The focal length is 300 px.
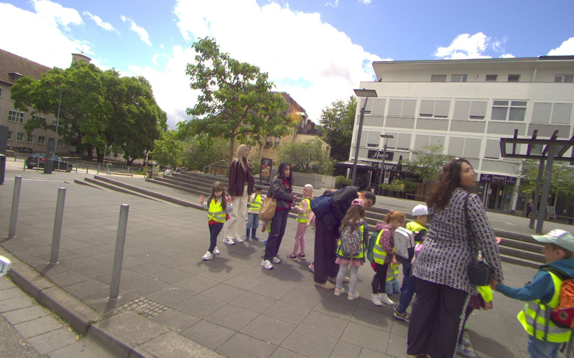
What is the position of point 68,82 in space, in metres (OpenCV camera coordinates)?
(-32.65, -14.99, 43.86)

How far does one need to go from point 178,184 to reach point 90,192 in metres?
3.80

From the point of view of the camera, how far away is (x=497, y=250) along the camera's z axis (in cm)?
203

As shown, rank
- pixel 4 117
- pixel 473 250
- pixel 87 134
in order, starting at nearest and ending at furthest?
pixel 473 250 → pixel 87 134 → pixel 4 117

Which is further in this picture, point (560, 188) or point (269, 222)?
point (560, 188)

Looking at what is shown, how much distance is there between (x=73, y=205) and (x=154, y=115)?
5254cm

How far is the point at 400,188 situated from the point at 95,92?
47.3m

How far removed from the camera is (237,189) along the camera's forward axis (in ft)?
17.9

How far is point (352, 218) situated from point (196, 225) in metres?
4.61

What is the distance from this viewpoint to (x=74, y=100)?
44165mm

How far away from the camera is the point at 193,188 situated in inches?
527

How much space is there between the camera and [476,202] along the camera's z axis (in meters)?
2.12

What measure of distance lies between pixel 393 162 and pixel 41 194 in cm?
2783

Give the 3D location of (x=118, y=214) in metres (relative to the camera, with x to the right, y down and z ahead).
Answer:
(-4.24, 0.65, 7.36)

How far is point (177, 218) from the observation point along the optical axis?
7.55m

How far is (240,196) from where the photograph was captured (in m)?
5.56

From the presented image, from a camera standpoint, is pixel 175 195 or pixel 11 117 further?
pixel 11 117

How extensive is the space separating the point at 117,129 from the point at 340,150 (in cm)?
3695

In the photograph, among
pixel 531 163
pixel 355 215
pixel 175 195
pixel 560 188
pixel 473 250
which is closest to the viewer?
pixel 473 250

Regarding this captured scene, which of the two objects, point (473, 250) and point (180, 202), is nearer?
point (473, 250)

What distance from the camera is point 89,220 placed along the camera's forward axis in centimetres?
636

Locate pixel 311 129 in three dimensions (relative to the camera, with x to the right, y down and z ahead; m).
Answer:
(3.00, -7.18, 37.95)

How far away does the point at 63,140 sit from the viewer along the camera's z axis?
62.1 meters
